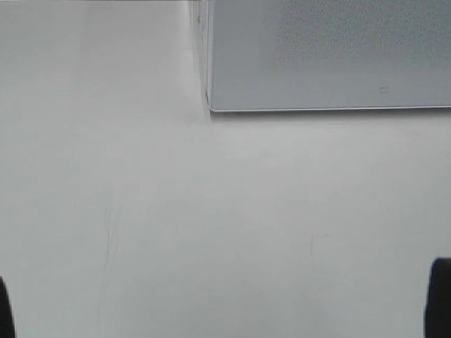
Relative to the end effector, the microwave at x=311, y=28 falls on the right.
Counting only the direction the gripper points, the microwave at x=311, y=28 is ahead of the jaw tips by 37.5cm.
